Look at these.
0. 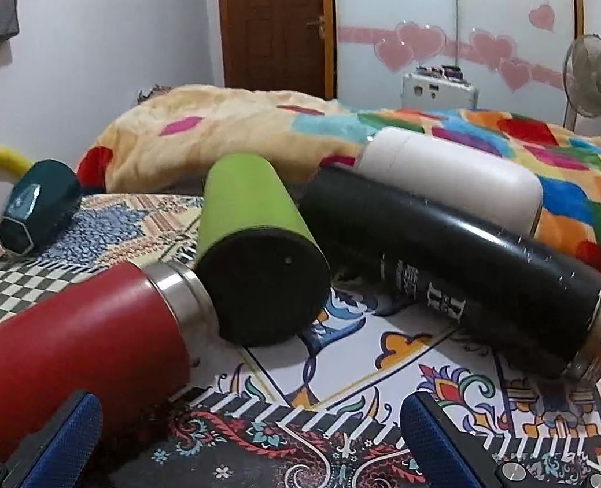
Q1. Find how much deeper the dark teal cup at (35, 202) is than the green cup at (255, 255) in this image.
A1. Estimated 10 centimeters.

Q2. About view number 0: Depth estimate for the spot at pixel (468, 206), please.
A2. Around 21 centimeters.

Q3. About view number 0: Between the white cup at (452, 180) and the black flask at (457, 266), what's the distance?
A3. Looks like 8 centimeters.

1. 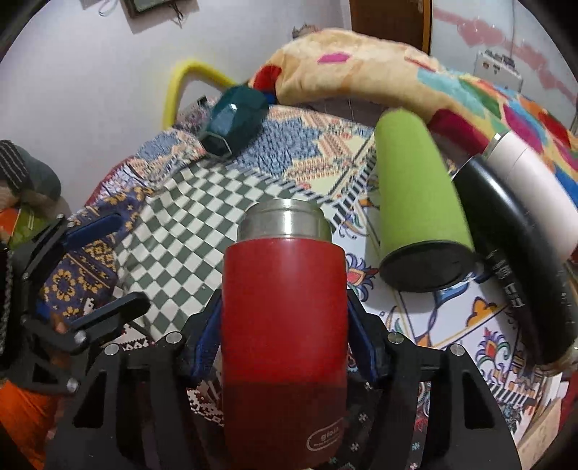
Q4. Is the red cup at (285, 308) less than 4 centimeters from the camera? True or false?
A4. false

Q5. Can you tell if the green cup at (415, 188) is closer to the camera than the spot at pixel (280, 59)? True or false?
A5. true

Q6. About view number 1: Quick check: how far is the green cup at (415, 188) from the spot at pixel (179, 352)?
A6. Straight line: 15 centimeters.

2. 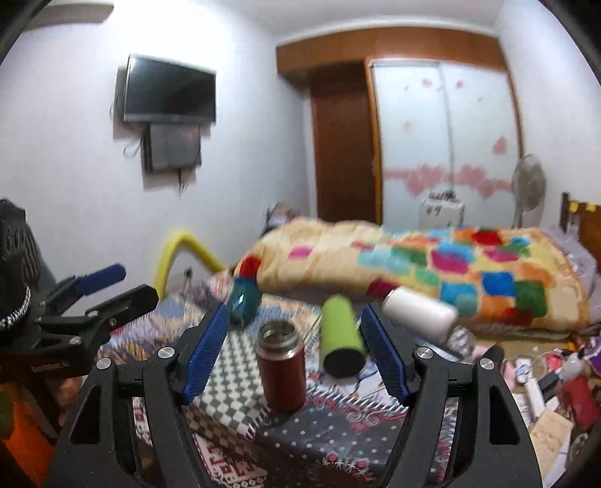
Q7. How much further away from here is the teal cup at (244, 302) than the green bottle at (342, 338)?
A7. Roughly 15 centimeters.

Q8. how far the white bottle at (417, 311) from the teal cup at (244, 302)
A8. ~34 centimeters

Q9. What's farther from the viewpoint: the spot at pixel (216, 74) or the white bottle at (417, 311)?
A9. Farther: the spot at pixel (216, 74)

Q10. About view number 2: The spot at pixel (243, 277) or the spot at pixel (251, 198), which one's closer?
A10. It's the spot at pixel (243, 277).

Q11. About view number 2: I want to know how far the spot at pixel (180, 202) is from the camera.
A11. I'd estimate 136 centimeters.

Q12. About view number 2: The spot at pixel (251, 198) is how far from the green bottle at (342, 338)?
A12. Roughly 186 centimeters.

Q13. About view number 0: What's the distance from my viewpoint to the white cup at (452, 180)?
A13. Its depth is about 22 centimeters.

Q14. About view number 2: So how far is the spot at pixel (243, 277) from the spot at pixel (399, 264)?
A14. roughly 60 centimeters

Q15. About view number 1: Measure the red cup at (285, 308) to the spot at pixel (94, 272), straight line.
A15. I get 27 centimeters.

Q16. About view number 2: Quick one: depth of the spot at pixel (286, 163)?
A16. Somewhere near 251 centimeters.

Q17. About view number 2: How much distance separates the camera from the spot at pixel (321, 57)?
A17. Close to 182 centimeters.

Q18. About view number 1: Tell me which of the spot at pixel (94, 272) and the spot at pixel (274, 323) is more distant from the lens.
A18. The spot at pixel (94, 272) is further away.

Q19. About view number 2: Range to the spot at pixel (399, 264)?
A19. Around 71 centimeters.

